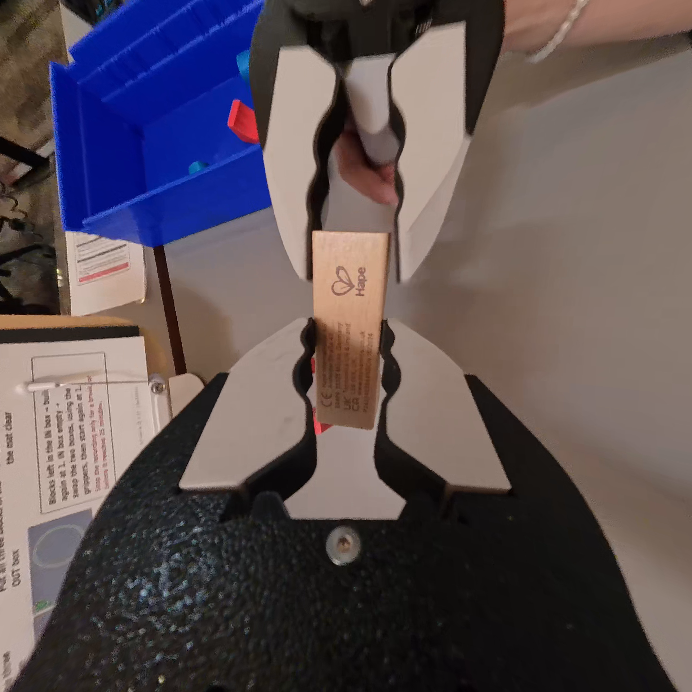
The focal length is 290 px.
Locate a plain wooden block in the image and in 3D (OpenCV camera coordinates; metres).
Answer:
[350, 329], at (0.002, -0.007, 0.125)

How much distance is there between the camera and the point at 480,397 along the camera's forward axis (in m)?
0.084

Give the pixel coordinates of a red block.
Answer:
(322,426)

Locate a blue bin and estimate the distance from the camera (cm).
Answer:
(112,150), 39.6 cm

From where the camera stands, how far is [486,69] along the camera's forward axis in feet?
0.339

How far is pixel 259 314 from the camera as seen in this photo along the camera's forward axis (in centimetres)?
36.6

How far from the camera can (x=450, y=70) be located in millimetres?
106

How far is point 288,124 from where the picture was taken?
119 millimetres

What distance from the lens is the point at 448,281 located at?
292 mm

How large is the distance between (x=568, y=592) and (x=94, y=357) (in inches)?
13.46

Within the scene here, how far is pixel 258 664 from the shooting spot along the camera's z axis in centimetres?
3.8

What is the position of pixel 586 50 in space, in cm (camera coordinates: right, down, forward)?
(21.2, -26.0, 25.6)

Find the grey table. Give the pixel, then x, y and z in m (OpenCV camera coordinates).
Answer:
(561, 299), at (0.193, -0.041, 0.259)

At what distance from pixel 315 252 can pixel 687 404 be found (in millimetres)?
316

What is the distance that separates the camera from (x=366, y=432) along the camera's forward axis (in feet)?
1.043

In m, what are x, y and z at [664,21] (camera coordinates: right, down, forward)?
(0.213, -0.217, 0.194)

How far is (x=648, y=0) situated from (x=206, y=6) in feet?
1.280

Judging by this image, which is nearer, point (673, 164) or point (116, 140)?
point (673, 164)

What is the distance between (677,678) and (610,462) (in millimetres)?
169

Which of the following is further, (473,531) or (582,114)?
(582,114)

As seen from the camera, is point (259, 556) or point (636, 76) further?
point (636, 76)
